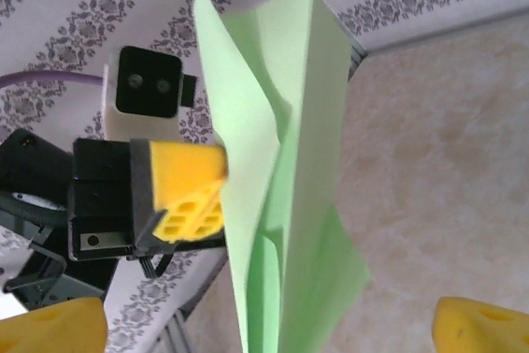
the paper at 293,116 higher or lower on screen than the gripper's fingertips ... higher
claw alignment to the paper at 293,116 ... 8 mm to the right / 36 mm up
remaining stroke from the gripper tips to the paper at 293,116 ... 55 mm
